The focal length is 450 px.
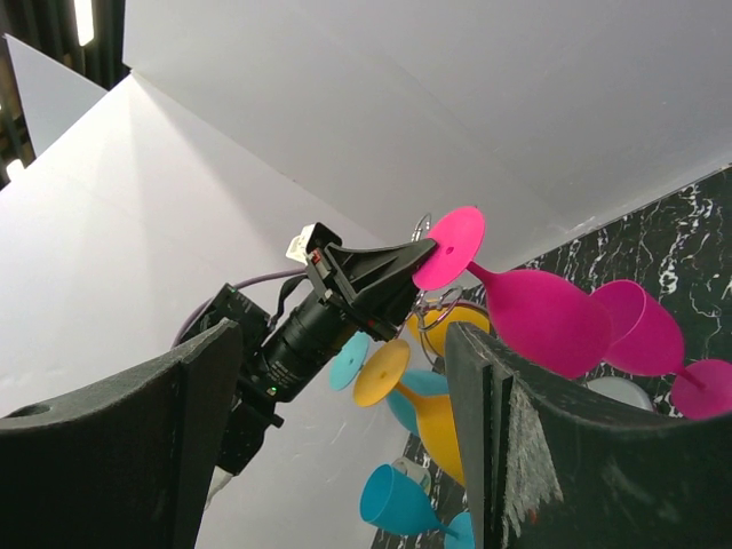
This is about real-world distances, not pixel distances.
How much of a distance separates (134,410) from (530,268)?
37.82 inches

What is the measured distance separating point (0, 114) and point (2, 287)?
249.8 centimetres

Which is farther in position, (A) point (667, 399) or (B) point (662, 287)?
(B) point (662, 287)

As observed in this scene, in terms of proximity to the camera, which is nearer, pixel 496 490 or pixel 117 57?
pixel 496 490

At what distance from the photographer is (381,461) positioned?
0.975m

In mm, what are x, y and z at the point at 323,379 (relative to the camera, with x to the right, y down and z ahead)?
(-94, 217, 973)

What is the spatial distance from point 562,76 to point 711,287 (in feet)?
1.202

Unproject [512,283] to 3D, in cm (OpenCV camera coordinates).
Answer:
(11.8, 0.3, 36.4)

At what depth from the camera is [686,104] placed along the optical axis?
2.079 feet

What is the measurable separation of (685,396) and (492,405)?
0.541 meters

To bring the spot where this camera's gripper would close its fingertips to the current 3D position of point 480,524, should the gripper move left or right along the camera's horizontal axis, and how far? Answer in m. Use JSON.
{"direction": "right", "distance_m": 0.036}

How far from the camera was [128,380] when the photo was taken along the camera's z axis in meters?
0.091

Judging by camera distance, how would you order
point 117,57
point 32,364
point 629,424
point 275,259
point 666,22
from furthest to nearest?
1. point 117,57
2. point 275,259
3. point 32,364
4. point 666,22
5. point 629,424

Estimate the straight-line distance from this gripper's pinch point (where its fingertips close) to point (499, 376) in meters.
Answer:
0.066

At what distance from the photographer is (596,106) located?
68.9 cm

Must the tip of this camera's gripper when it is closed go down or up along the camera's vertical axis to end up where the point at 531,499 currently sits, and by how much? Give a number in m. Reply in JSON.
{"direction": "down", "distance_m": 0.021}

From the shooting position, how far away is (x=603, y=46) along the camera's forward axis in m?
0.623

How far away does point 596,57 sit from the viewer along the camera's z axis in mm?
638

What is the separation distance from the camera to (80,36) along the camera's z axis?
8.669 feet

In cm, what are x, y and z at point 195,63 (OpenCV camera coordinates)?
(-35.6, -44.6, 92.3)

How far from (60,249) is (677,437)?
0.983m

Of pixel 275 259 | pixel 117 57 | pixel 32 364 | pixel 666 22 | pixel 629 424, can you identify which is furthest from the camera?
pixel 117 57

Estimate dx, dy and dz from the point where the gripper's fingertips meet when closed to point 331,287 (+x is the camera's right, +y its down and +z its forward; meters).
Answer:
(-0.024, -0.009, 0.252)

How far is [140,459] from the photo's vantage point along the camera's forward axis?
3.17 inches

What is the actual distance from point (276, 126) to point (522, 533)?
1004 mm

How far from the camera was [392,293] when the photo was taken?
370 millimetres

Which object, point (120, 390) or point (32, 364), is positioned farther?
point (32, 364)
